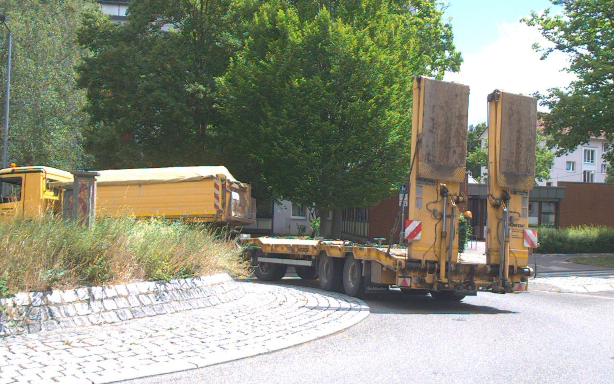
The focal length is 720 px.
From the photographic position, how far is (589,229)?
142 ft

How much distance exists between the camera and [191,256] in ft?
32.7

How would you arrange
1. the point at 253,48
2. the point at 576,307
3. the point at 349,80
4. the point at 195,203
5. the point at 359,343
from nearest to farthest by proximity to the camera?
the point at 359,343
the point at 576,307
the point at 195,203
the point at 349,80
the point at 253,48

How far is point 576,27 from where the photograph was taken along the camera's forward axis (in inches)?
1240

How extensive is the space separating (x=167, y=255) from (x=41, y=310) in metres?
2.11

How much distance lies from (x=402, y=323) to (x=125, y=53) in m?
20.1

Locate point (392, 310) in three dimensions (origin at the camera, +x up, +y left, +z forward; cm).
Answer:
(-176, -134, 1122)

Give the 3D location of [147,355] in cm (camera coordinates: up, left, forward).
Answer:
(-143, 147, 672)

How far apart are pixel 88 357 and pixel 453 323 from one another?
543cm

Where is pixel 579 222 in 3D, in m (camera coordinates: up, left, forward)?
(-1.76, -16.60, 43.22)

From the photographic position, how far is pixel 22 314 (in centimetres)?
734

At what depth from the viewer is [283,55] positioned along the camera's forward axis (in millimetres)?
23813

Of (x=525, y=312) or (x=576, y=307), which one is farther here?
(x=576, y=307)

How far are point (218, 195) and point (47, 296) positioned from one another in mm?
12492

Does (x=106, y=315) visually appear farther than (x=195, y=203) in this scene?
No

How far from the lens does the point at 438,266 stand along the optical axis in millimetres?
11105

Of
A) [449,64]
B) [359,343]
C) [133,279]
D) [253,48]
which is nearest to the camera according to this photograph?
[359,343]

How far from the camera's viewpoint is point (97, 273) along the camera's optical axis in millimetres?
8485

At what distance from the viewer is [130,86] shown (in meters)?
27.4

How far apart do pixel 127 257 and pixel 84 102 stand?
2751 centimetres

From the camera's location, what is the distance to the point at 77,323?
782 centimetres

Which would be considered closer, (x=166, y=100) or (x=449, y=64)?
(x=166, y=100)

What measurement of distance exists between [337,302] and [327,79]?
15.4m
